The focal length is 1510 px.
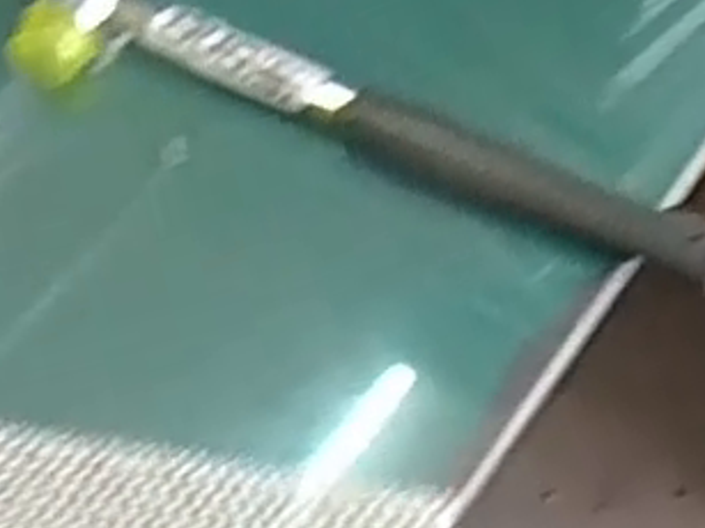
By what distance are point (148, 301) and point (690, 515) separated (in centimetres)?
45.4

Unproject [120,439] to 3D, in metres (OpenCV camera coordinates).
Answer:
(-0.183, 0.139, 1.205)

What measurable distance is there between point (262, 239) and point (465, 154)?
67.1cm

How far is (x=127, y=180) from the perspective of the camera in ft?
3.78

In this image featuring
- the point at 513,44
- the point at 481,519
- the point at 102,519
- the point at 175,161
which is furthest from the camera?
the point at 481,519

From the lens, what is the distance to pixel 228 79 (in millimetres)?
499

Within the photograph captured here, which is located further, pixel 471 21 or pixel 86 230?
pixel 86 230

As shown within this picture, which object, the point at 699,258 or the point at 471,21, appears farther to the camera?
the point at 471,21

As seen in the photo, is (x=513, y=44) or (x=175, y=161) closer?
(x=513, y=44)

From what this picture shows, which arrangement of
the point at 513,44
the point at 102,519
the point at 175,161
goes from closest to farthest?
the point at 102,519 → the point at 513,44 → the point at 175,161

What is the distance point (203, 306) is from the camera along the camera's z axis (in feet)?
3.85

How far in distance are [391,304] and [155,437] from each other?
223mm

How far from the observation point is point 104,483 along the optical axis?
44.7cm

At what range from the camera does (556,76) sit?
0.75 metres

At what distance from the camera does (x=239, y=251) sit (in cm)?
115.6

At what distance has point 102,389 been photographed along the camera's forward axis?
3.940 ft

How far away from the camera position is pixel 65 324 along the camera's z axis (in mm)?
1187

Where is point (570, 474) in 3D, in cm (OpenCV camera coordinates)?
(18.2, 17.5, 125.8)

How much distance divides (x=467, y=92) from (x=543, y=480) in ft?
1.86

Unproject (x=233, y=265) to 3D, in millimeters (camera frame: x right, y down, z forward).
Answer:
(-91, 1, 1159)

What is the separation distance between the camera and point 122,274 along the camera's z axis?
117.5 cm

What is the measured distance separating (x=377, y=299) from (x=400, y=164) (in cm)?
65.9

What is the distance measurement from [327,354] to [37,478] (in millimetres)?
728
